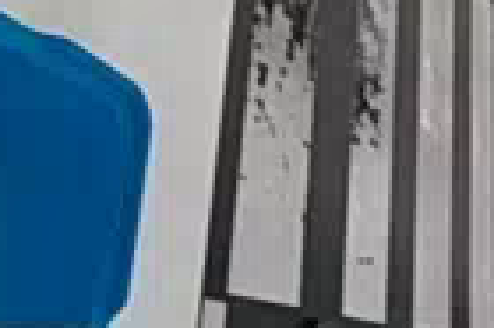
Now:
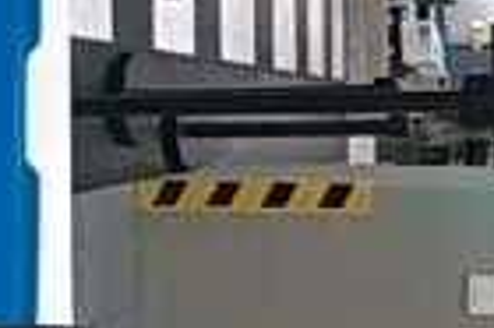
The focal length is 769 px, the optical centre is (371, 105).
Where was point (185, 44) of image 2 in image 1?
[375, 312]
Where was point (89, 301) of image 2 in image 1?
out of view
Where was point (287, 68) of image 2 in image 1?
out of view
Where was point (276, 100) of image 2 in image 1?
out of view
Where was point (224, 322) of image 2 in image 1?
out of view
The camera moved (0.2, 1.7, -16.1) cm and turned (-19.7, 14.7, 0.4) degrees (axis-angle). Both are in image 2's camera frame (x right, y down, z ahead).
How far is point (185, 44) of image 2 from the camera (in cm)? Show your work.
Match in image 1: (375, 312)
Lens distortion: small
Corrected for the turn = (375, 312) rotated by (19.7, -14.7, -0.4) degrees = (175, 44)
Parallax in x = 175 - 185 = -10 px
Pixels from centre = 175 - 371 = -196 px
Depth = (focal length × move right - pixels from centre × move ahead) / parallax = (769 × 0.2 - (-196) × (-16.1)) / (-10) = (153.8 - 3155.6) / (-10) = -3001.8 / (-10) = 300.2 cm
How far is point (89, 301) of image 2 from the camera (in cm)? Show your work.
Match in image 1: out of view, so can't triangulate
Depth by eye ≈ 226.2 cm
